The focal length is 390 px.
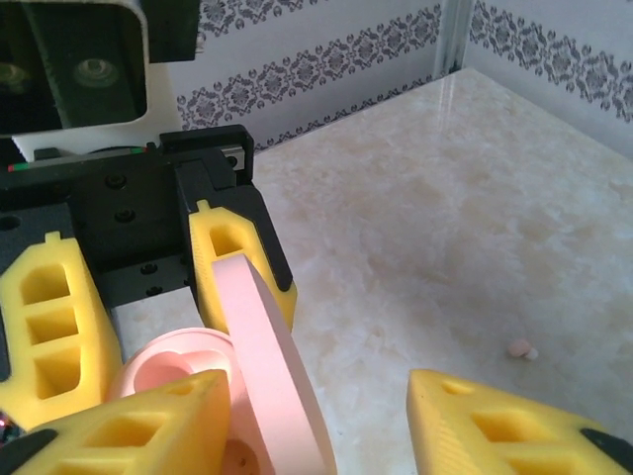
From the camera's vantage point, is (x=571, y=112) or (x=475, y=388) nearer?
(x=475, y=388)

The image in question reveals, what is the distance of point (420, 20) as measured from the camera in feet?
2.296

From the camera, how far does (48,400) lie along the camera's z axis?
92mm

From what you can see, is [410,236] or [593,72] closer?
[410,236]

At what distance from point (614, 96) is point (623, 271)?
266mm

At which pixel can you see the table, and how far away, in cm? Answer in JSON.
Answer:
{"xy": [446, 219], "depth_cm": 51.5}

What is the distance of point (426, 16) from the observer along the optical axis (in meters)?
0.700

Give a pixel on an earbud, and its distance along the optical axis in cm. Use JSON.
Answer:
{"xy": [521, 347], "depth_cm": 38.9}

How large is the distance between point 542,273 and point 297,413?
46.3 cm

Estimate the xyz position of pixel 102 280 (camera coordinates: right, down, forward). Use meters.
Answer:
(-0.081, 0.015, 0.146)

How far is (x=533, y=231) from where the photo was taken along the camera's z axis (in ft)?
1.594

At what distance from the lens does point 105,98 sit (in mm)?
100

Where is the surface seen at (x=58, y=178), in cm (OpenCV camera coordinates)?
(-7.9, -1.9, 11.8)

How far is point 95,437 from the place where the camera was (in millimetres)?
64

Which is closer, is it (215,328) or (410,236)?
(215,328)

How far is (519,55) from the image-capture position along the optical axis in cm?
64.5

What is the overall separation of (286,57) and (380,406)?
0.540 m

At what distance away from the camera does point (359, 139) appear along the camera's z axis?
2.105 ft

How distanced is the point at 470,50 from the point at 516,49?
0.355 ft
